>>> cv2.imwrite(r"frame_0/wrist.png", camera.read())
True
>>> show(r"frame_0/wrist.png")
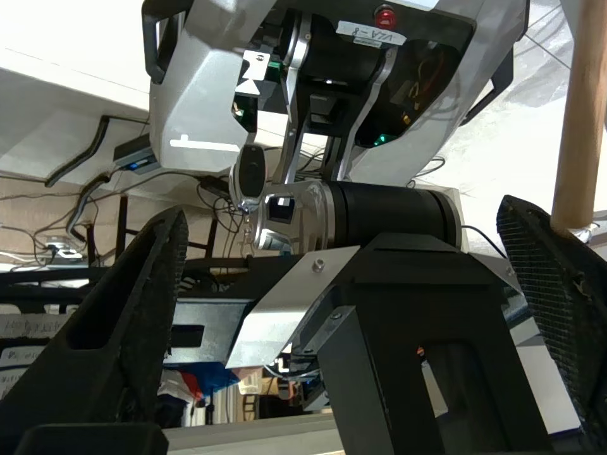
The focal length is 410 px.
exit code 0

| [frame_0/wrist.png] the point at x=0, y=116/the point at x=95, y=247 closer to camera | the point at x=0, y=116 |
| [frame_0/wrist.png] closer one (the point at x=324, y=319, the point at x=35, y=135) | the point at x=324, y=319 |
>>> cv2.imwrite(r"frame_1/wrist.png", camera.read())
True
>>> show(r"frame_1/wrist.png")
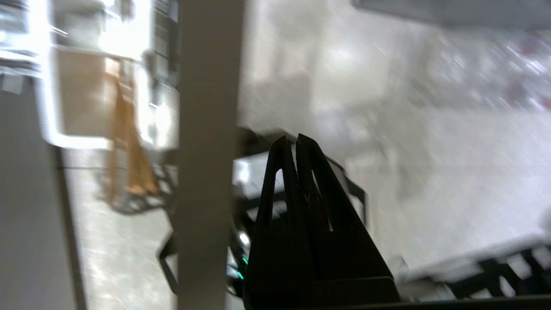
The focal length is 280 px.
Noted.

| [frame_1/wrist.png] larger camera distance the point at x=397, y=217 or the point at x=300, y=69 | the point at x=397, y=217 |
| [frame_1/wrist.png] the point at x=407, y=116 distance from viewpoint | 98.5 centimetres |
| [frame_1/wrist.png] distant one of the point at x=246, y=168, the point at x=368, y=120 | the point at x=368, y=120 |
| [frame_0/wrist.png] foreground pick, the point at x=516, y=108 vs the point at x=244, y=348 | the point at x=244, y=348 |
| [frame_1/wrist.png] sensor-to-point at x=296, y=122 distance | 93.8 centimetres |
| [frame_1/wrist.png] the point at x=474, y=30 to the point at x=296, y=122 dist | 62.5 centimetres |
